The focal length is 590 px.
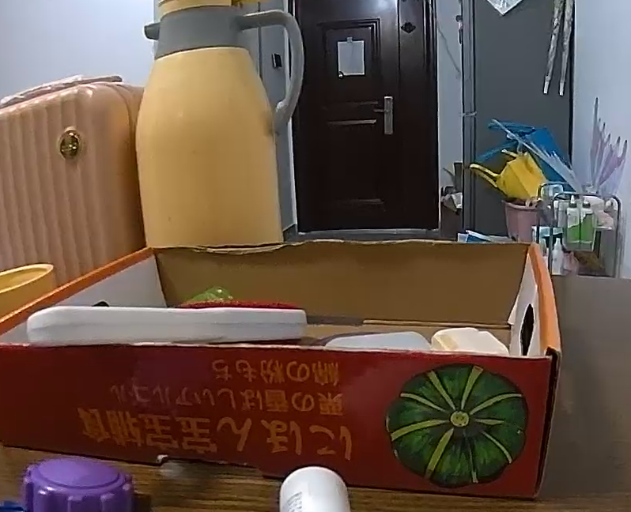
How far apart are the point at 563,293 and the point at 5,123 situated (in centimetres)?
59.3

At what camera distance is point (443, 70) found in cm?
436.7

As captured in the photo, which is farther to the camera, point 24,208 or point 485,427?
point 24,208

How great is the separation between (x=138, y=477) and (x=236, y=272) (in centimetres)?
24.0

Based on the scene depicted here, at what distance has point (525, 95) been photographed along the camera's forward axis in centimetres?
281.2

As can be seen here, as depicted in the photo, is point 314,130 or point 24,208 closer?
point 24,208

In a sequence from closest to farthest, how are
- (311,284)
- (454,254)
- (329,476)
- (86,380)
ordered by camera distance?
(329,476)
(86,380)
(454,254)
(311,284)

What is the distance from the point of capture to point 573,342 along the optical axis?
41.0 centimetres

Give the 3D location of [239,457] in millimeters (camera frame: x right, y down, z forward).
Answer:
(-37, 94, 267)

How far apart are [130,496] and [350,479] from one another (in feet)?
0.333

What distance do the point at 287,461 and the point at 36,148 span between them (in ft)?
1.493

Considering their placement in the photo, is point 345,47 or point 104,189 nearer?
point 104,189

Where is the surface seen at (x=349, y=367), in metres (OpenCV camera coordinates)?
(0.014, 0.045, 0.235)

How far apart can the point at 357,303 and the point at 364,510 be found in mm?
246

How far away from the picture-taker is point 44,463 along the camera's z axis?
0.237 metres

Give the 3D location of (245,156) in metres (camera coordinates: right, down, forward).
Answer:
(-0.066, -0.095, 0.547)

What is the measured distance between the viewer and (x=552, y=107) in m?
2.784

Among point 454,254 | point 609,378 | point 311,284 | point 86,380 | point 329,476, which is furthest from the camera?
point 311,284

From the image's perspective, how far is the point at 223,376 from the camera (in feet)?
0.835

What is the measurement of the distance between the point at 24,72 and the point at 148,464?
3193mm

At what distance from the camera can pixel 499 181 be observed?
2.664m

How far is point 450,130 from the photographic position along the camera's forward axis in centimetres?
441.3

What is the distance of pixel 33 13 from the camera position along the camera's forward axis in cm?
276.8
